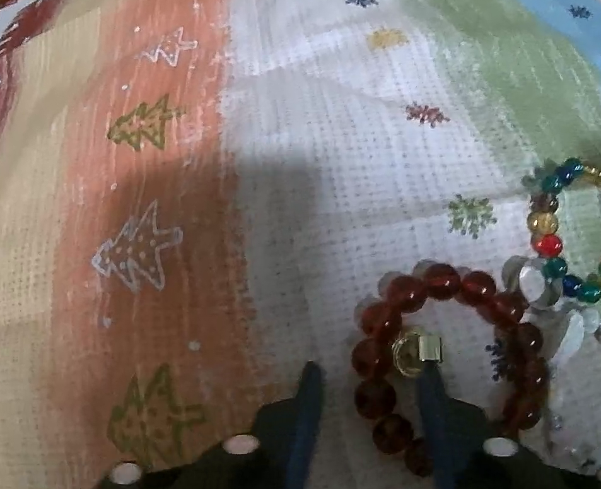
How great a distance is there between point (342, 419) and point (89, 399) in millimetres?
95

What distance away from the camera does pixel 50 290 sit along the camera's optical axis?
14.5 cm

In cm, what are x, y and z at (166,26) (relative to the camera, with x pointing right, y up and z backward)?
(-9.4, 14.5, -21.9)

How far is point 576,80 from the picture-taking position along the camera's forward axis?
0.179m

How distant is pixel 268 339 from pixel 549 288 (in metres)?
0.108

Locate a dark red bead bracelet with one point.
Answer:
(452,283)

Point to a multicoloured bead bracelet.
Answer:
(550, 243)

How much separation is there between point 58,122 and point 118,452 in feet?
0.598

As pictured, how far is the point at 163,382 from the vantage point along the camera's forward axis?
12.4cm

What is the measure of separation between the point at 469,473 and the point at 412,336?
6.3 centimetres

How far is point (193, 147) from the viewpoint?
0.167m

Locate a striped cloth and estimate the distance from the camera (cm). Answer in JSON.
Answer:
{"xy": [301, 116], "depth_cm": 17.0}

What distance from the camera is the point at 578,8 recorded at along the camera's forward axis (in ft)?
0.731

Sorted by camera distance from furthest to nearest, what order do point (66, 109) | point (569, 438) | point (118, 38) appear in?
point (118, 38), point (66, 109), point (569, 438)

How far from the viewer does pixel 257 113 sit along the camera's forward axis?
173 mm

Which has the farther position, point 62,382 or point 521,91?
point 521,91

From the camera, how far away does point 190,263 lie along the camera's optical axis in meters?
0.143

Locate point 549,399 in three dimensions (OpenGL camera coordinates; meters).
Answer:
(0.087, -0.054, -0.108)

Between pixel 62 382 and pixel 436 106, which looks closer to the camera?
pixel 62 382

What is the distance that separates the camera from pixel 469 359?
0.393ft
